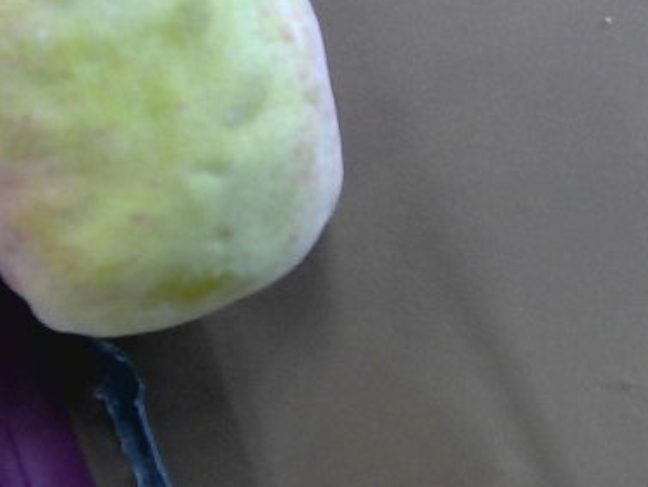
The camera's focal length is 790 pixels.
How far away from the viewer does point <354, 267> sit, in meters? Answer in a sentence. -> From the look of it, point <354, 267> is 0.184m from the camera.
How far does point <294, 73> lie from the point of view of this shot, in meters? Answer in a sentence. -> Seen from the camera, point <294, 73> lies at a depth of 0.124m.
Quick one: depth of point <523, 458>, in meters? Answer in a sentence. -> Measured from the camera, point <523, 458> is 0.185m away.
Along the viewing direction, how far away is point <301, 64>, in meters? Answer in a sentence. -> The distance from the camera to point <301, 64> is 0.126m.
